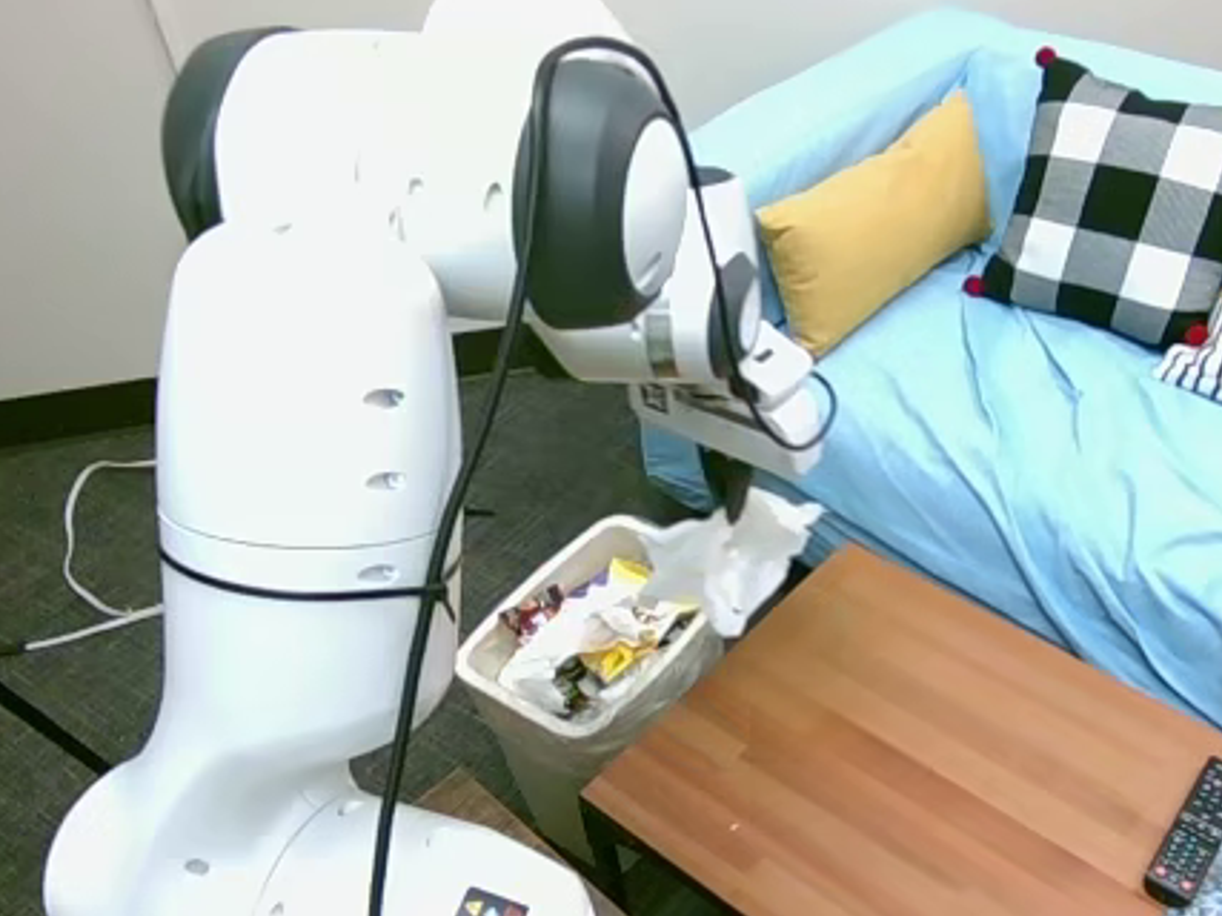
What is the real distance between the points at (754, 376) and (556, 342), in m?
0.181
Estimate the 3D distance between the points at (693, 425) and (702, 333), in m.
0.219
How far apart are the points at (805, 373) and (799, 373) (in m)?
0.008
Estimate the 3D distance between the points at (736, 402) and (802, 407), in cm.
5.7
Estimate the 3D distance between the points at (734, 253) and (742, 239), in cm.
3.4
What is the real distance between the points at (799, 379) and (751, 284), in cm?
12.9
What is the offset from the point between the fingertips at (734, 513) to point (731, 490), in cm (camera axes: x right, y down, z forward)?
-0.2, -1.9, -4.0
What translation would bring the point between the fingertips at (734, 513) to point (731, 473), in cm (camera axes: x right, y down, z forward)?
-0.2, -3.3, -5.7
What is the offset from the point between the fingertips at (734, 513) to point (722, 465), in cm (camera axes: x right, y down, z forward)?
-1.0, -4.1, -5.6
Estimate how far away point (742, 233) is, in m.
0.879
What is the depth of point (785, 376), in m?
0.939
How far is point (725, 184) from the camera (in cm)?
85.6
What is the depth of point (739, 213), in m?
0.871
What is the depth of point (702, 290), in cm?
81.7
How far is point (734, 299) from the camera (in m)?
0.822
